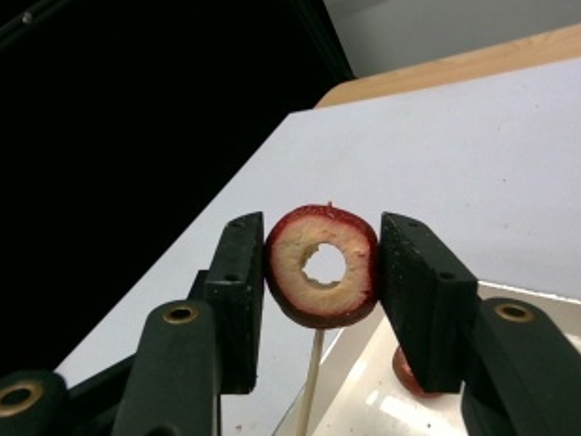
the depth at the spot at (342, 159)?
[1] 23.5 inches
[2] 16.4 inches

[2] 16.4 inches

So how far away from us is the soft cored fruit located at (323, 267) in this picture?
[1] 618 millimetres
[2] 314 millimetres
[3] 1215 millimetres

[2] 314 millimetres

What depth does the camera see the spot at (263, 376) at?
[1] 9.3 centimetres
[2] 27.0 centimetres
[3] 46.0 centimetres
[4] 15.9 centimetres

[2] 27.0 centimetres

